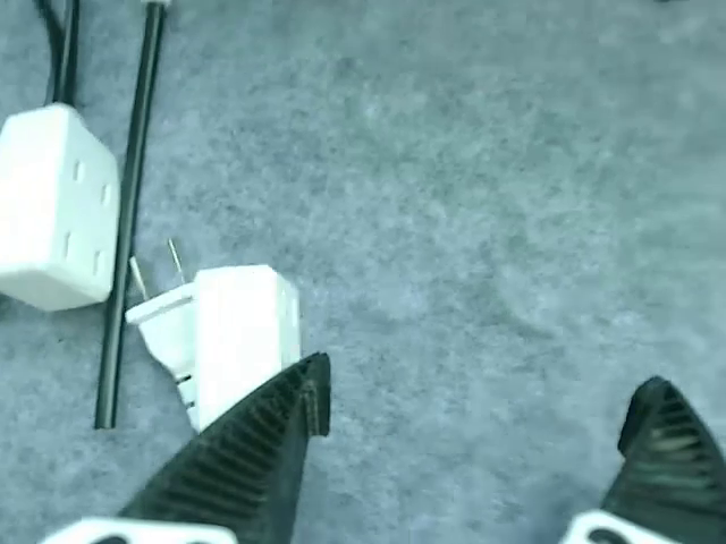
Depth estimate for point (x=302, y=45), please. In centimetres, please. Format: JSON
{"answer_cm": 15.7}

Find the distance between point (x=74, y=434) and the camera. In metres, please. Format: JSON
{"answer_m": 0.156}

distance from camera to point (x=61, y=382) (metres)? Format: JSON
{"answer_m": 0.158}

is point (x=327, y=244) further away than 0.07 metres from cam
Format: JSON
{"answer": true}

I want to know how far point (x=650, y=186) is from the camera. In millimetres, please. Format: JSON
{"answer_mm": 136}

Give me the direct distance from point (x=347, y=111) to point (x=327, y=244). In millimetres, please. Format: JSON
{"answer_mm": 40}

